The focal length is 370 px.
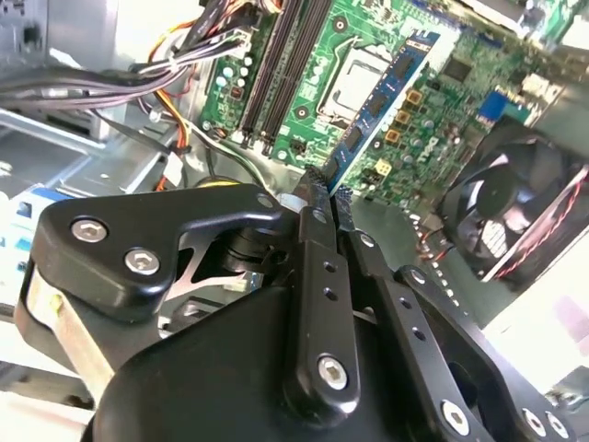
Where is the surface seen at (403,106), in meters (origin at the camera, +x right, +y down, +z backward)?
(0.095, -0.097, -0.313)

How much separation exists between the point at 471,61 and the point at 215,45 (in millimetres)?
205

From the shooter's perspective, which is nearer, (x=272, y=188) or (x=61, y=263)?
(x=61, y=263)

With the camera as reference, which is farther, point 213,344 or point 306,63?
point 306,63

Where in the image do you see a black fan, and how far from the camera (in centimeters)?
(515,213), 23.4 centimeters

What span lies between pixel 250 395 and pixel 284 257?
56 millimetres

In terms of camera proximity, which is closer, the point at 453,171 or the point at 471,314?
the point at 471,314

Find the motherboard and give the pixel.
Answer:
(452, 102)

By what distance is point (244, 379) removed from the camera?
0.062m

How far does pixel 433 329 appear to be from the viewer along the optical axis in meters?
0.102

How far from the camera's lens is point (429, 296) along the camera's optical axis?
107mm

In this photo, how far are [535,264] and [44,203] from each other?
28.0 cm

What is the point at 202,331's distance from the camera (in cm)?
6.8

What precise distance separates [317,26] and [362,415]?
0.282 m

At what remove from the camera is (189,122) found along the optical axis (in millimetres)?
308

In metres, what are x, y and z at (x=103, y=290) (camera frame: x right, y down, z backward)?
(-0.035, 0.013, -0.068)

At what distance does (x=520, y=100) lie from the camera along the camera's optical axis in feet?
0.968

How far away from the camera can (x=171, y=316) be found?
0.256 meters

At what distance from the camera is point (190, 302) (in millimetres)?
248
